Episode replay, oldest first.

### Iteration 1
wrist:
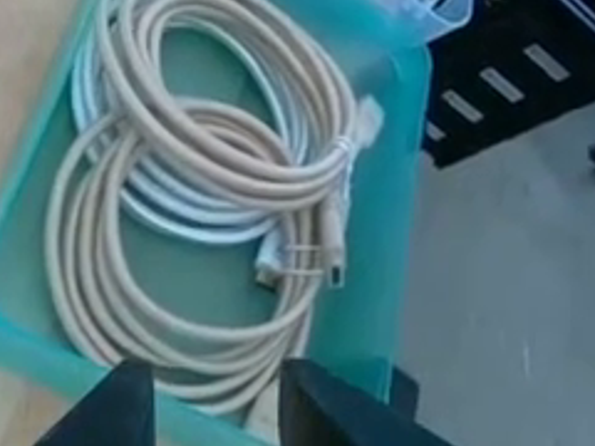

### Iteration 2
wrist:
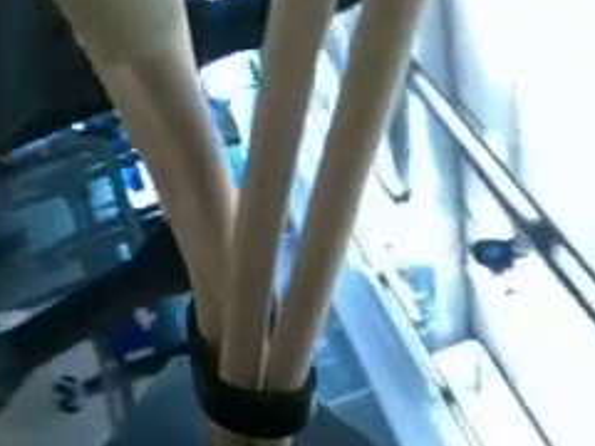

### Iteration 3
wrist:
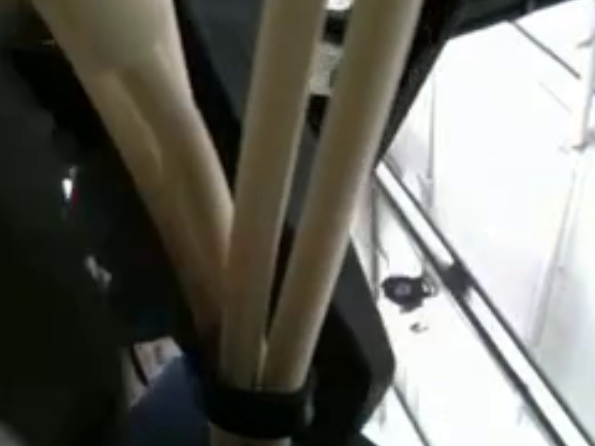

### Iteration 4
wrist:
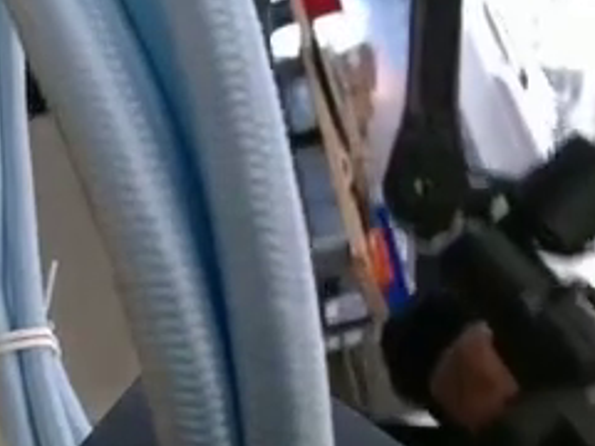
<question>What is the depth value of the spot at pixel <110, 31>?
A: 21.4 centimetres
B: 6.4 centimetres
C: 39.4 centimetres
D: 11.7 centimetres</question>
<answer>B</answer>
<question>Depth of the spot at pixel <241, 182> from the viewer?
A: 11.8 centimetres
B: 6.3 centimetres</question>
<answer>B</answer>
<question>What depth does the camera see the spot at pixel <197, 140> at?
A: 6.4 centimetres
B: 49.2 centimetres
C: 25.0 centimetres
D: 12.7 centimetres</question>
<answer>A</answer>
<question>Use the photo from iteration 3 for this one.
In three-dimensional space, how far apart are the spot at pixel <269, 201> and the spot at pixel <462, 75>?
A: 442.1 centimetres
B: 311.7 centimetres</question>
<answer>A</answer>
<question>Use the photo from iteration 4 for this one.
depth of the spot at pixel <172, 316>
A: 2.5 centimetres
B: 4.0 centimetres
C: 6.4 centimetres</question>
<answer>C</answer>
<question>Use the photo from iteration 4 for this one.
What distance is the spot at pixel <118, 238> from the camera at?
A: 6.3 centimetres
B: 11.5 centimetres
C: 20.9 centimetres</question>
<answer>A</answer>
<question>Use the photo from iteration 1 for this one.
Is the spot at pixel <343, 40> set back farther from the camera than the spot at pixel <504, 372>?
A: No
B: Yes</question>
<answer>A</answer>
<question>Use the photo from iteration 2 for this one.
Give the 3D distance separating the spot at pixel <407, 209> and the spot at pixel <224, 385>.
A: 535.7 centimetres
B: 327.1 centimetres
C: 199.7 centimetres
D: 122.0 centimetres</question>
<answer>A</answer>
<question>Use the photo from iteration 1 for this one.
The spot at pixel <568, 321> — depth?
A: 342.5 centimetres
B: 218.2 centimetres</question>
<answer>B</answer>
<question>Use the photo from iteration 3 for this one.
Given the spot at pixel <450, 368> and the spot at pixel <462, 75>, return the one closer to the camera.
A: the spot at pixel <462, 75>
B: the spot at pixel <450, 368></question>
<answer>A</answer>
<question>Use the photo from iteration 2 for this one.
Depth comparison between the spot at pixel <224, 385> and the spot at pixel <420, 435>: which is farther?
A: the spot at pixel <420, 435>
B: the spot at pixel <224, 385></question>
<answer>A</answer>
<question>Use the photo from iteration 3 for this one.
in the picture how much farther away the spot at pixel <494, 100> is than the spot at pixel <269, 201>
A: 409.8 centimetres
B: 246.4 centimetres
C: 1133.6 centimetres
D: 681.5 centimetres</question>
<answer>A</answer>
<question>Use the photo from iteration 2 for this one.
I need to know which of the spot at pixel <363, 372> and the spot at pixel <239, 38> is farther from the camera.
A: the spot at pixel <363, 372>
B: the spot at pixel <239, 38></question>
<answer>A</answer>
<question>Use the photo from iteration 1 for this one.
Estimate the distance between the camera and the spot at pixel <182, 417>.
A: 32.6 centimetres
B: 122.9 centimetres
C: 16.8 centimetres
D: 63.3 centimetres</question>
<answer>A</answer>
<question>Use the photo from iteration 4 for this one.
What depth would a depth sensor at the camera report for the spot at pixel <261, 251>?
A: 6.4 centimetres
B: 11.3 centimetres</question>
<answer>A</answer>
